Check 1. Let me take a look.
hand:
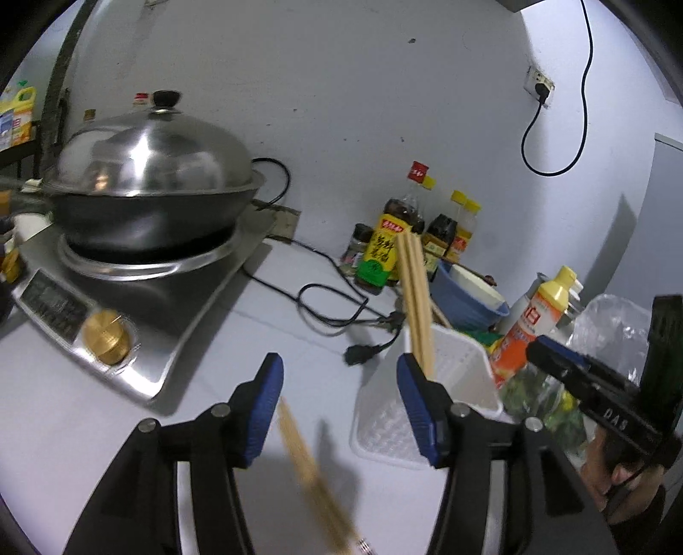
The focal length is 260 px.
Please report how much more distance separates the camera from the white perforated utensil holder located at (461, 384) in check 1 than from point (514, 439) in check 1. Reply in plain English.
My estimate is 19.3 centimetres.
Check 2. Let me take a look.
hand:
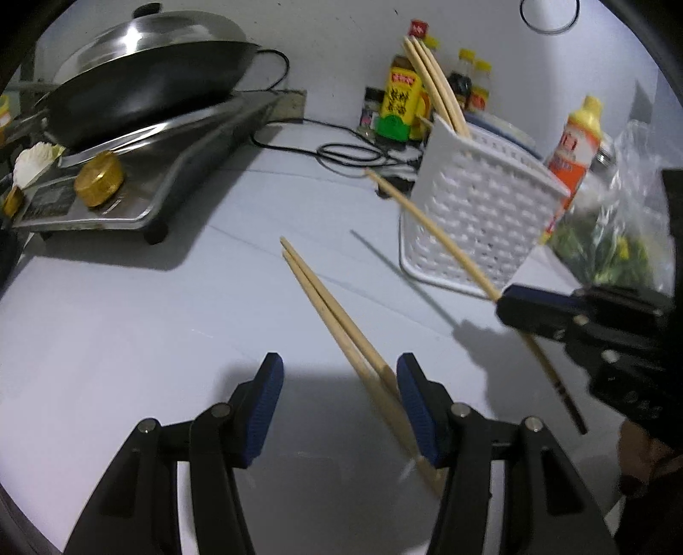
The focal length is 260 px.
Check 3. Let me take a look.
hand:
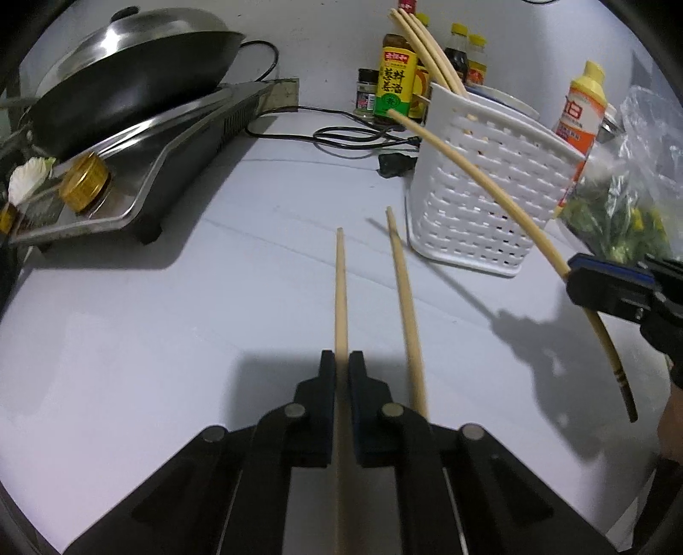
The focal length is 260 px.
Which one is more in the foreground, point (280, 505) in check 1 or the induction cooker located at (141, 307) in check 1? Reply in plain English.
Should be point (280, 505) in check 1.
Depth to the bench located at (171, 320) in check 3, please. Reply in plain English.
Roughly 13.9 centimetres from the viewpoint.
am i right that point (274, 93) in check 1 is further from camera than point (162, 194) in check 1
yes
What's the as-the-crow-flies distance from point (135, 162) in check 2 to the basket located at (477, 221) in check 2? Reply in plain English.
My estimate is 25.2 centimetres.
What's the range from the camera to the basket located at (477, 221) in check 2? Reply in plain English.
Its depth is about 15.1 centimetres.
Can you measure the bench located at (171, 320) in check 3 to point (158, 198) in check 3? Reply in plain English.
About 9.7 centimetres.
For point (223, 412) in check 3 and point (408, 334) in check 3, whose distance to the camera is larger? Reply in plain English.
The more distant is point (408, 334) in check 3.
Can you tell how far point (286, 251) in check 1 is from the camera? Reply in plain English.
Maybe 53.7 centimetres.
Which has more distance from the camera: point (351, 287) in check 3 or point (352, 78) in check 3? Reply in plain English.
Point (352, 78) in check 3 is further.
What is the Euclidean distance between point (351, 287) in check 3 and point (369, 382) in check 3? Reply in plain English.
7.6 centimetres or so.
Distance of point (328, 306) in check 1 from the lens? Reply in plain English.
42.7 centimetres from the camera.
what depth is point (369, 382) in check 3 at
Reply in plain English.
I'd estimate 9.7 centimetres.
